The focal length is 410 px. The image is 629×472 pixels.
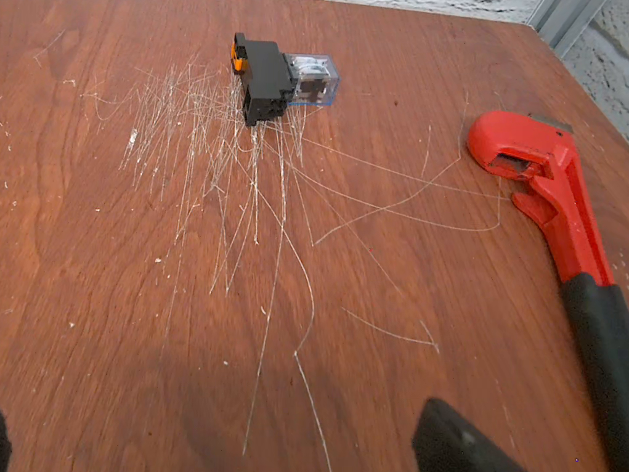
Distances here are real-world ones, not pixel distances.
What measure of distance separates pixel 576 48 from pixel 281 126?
36.9 centimetres

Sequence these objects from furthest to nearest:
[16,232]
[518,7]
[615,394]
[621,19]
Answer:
[518,7]
[621,19]
[615,394]
[16,232]

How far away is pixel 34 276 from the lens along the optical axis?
16.8cm

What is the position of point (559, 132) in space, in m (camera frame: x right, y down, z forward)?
(0.152, -0.064, 0.306)

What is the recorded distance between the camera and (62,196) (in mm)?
193

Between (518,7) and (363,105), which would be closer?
(363,105)

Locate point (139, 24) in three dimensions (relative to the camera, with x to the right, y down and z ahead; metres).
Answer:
(-0.136, -0.155, 0.292)

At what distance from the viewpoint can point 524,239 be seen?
0.870 feet

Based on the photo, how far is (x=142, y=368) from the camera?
162 millimetres

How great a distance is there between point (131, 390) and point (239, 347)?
0.046 m

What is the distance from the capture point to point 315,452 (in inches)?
6.58

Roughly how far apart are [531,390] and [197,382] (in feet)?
0.476

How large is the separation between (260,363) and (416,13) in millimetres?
354

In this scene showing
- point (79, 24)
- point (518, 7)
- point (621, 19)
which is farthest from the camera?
point (518, 7)

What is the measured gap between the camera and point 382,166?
10.46 inches

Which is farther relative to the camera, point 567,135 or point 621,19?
point 621,19

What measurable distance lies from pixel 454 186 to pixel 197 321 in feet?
0.574

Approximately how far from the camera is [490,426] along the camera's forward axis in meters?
0.195

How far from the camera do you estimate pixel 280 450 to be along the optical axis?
0.163m

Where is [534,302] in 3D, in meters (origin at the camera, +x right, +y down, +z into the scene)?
(0.104, 0.029, 0.241)

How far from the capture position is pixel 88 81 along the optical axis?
0.798 ft

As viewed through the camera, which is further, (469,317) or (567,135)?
(567,135)

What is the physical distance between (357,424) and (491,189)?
16.6cm
